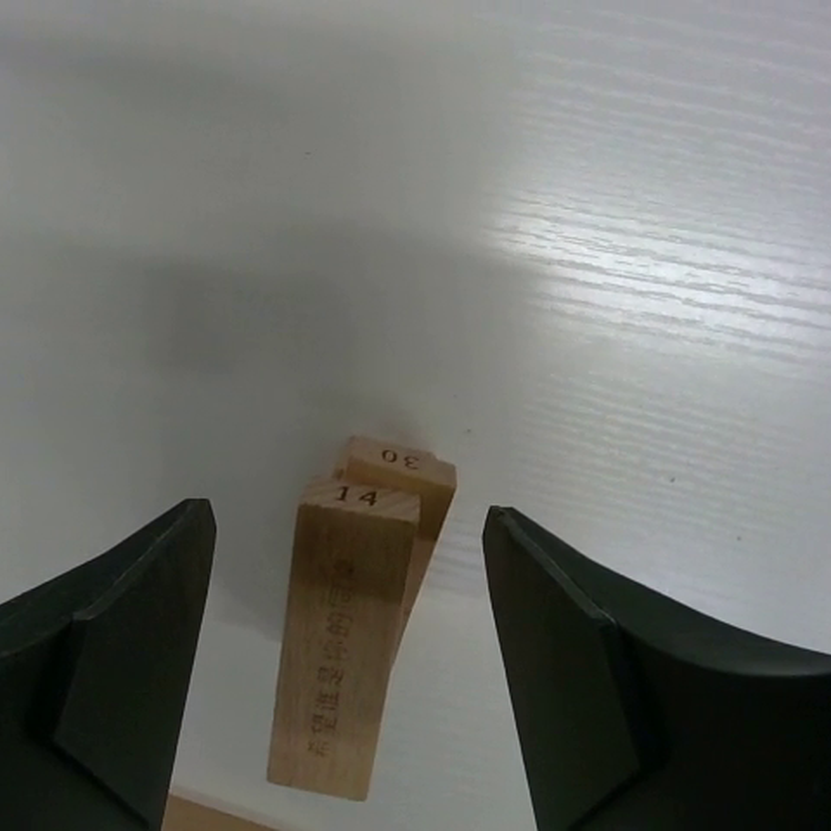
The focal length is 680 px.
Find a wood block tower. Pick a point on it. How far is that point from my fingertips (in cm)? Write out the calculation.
Where the fingertips would meet: at (342, 523), depth: about 14.9 cm
Wood block tower: at (343, 676), depth: about 14.7 cm
Ahead = object depth - fingertip depth = 14.7 - 14.9 = -0.2 cm
Right of the fingertips: about 0.0 cm
Down from the fingertips: about 3.3 cm
Straight-line distance = sqrt(ahead^2 + right^2 + down^2) = sqrt((-0.2)^2 + 0.0^2 + 3.3^2) = 3.3 cm
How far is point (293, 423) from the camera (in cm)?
19.3
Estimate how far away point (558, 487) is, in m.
0.190
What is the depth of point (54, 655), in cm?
7.3
